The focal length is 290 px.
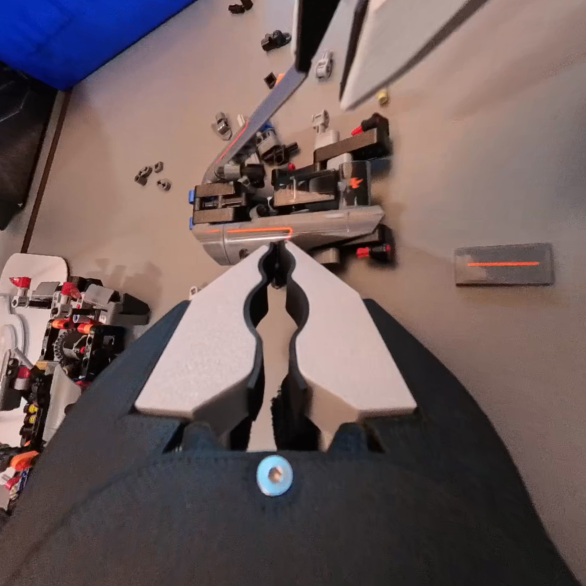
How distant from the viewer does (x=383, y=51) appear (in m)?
0.064

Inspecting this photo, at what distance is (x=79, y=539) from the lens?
0.142 ft

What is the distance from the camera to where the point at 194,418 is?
0.063 meters

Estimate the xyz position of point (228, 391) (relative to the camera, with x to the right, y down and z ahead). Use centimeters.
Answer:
(-1.5, 2.2, 6.8)

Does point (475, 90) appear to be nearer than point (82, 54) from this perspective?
Yes

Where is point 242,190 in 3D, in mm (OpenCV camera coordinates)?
(-29, -58, 157)

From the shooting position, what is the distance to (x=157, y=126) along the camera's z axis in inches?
10.02

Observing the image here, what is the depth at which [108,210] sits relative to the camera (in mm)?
271

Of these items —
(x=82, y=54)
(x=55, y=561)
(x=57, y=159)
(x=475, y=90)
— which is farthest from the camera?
(x=57, y=159)

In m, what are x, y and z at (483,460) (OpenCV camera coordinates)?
(0.035, 0.031, 0.059)

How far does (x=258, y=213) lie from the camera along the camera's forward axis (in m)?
0.161

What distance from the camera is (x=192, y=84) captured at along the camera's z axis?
0.788 feet

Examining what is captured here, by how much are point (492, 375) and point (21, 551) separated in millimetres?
146

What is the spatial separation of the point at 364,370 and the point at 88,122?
16.69 inches

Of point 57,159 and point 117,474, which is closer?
point 117,474

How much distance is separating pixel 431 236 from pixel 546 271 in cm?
4.4

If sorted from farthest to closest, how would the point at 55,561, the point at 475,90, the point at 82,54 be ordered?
the point at 82,54, the point at 475,90, the point at 55,561

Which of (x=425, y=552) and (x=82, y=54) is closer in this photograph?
(x=425, y=552)

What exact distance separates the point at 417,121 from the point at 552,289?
100mm

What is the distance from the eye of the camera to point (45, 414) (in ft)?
0.691

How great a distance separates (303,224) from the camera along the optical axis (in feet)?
0.470

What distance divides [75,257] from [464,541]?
14.00 inches

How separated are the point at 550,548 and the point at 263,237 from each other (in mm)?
134
